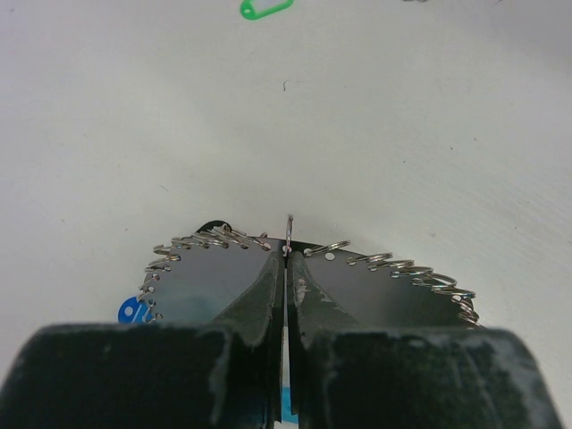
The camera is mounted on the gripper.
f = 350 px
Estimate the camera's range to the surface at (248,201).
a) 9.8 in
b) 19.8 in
a
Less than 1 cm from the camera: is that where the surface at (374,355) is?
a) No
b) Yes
a
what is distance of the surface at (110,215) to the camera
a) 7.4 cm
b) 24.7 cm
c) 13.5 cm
b
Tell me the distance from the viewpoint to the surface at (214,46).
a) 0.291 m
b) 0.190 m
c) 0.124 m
a
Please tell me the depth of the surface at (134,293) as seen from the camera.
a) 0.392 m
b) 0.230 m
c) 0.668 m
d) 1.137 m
b
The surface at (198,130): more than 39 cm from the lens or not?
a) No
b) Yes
a
